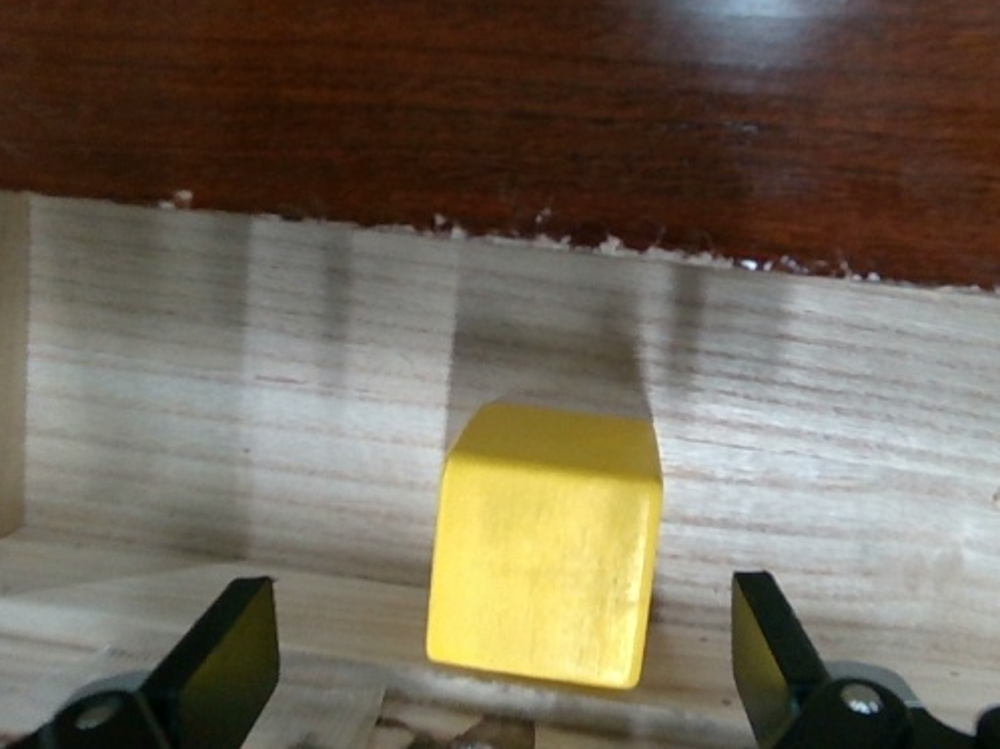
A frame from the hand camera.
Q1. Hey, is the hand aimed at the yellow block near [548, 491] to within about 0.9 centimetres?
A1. no

